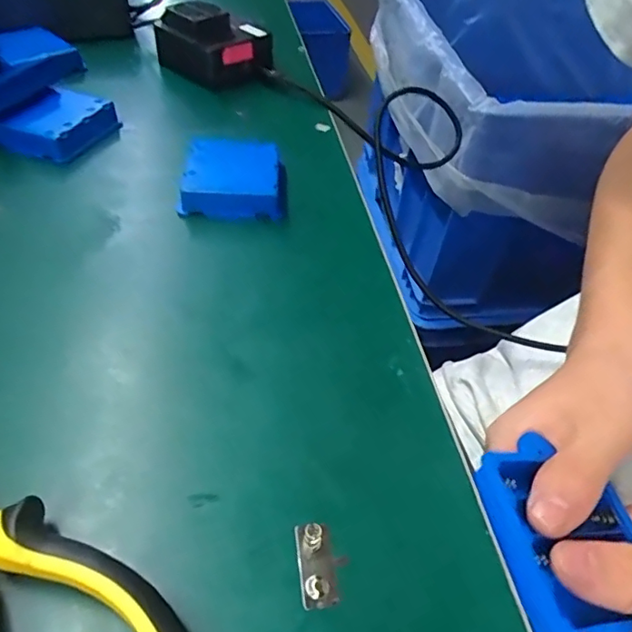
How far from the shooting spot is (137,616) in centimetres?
15.5

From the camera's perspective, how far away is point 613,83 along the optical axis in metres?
0.809

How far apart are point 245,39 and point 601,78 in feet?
2.029

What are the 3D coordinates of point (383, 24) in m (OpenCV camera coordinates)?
(0.093, -0.400, 0.735)

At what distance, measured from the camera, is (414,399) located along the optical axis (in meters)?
0.244

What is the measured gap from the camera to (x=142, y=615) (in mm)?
156

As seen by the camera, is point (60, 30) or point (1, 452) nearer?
point (1, 452)

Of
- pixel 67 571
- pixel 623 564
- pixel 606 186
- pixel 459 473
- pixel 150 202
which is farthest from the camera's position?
pixel 606 186

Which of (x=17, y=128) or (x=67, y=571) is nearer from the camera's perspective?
(x=67, y=571)

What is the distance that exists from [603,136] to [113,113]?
43.1cm

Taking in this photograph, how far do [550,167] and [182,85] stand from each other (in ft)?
1.141

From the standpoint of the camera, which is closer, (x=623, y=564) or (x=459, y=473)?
(x=623, y=564)

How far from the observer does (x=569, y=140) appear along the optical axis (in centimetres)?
49.6

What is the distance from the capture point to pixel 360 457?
221mm

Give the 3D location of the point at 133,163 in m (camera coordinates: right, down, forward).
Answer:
(-0.125, -0.104, 0.363)

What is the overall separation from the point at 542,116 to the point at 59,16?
43.9 centimetres

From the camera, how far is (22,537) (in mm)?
167

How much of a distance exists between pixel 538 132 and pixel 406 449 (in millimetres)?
383

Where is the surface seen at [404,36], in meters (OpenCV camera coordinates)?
(0.102, -0.322, 0.617)

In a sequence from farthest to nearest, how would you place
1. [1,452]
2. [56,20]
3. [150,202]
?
[56,20], [1,452], [150,202]

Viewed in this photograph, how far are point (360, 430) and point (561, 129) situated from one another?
0.396 meters

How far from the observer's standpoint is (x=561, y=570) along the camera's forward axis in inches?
7.25

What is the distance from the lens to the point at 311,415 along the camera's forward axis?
23.4cm
